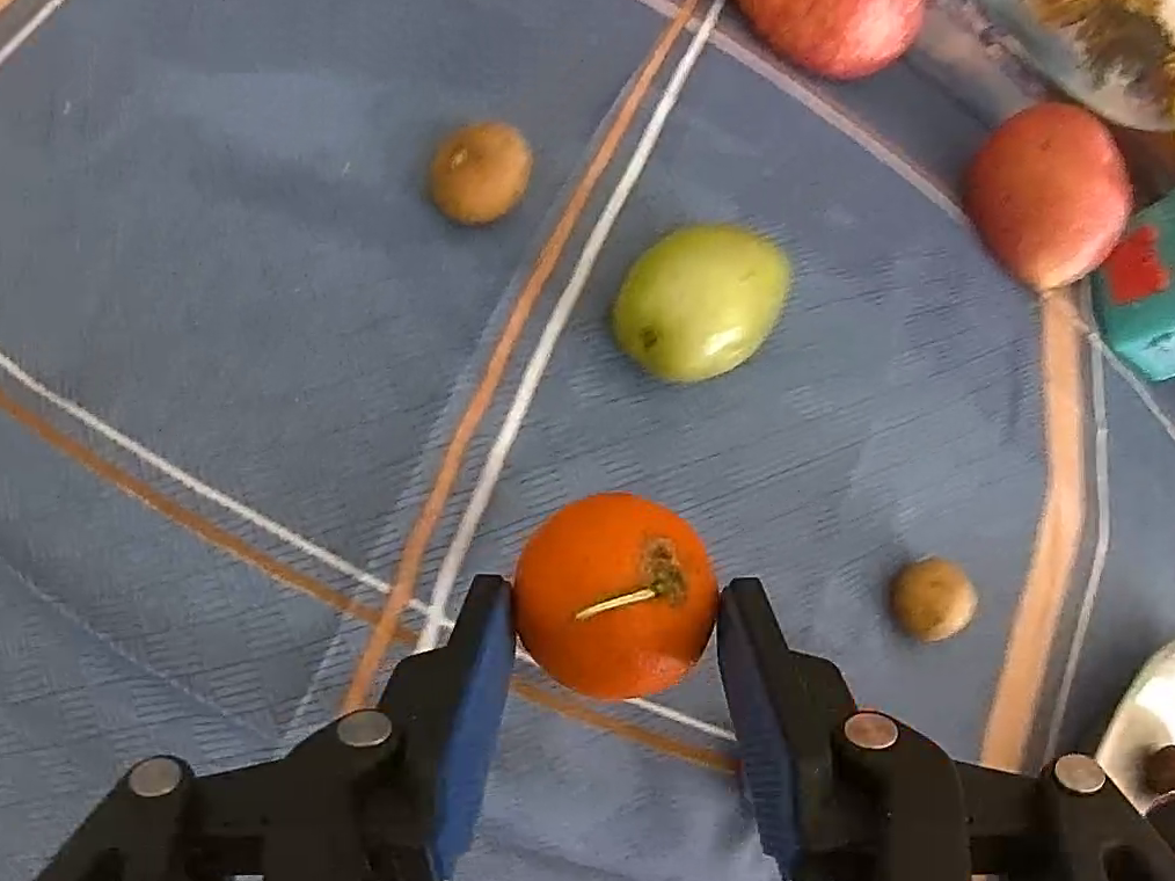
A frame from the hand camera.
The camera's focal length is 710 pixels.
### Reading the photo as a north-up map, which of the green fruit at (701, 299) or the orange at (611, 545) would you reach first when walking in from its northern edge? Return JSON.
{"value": "the green fruit"}

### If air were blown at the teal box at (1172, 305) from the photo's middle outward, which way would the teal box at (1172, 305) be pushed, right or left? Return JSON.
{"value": "right"}

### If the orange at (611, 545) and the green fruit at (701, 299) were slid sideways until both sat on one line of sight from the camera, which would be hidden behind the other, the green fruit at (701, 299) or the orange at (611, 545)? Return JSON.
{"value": "the green fruit"}

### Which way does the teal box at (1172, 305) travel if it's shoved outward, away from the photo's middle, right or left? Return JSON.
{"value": "right"}

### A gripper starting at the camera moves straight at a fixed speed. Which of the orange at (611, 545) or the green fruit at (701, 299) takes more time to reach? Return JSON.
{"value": "the green fruit"}

